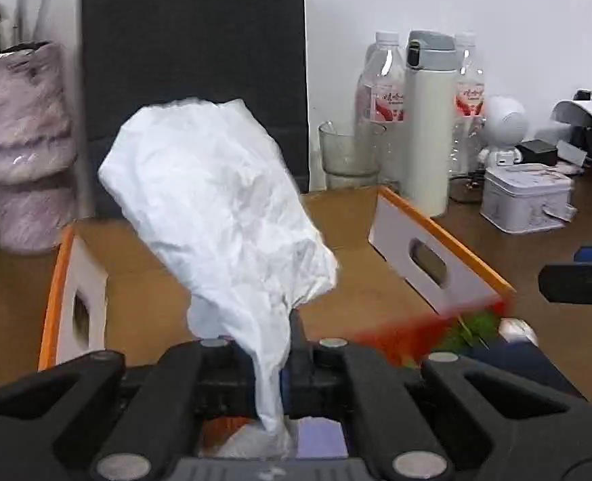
the crumpled white tissue at column 221, row 208 z distance from camera (centimeters): 10.9
the surface at column 76, row 306 z distance from camera (centimeters): 37.4
the surface at column 12, row 459 z distance from camera (centimeters): 5.6
the surface at column 291, row 380 z distance from camera (centimeters): 10.1
the surface at column 54, row 205 z distance from camera (centimeters): 54.5
the surface at column 452, row 89 z distance from camera (centimeters): 56.3
farther target (the surface at column 472, row 273, the surface at column 414, row 413): surface at column 472, row 273
